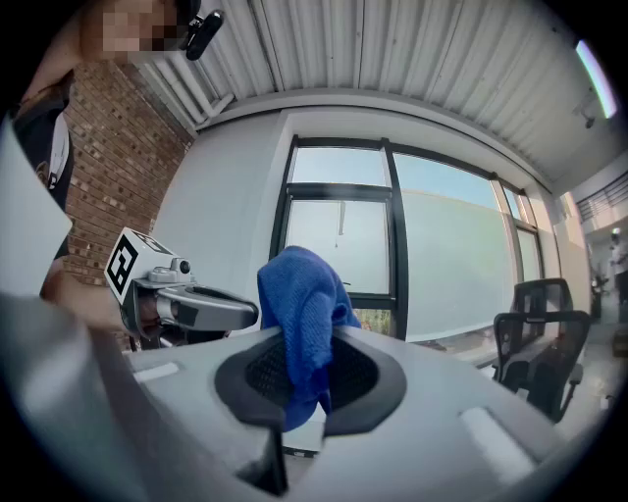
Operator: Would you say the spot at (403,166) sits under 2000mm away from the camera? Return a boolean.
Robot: True
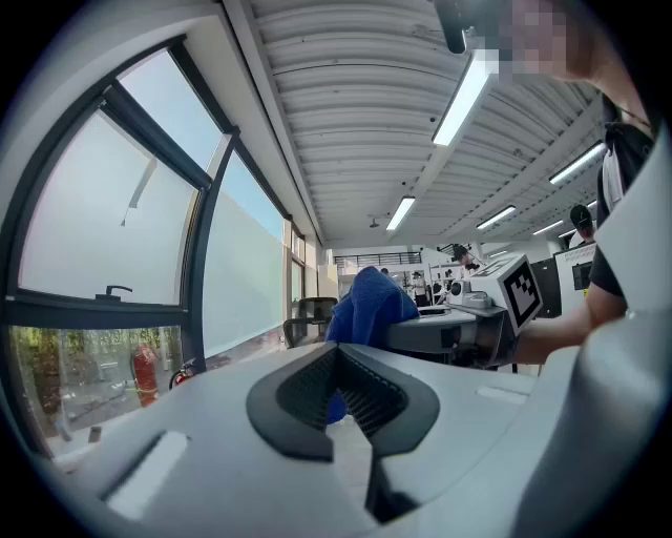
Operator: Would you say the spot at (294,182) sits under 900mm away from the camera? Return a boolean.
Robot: False
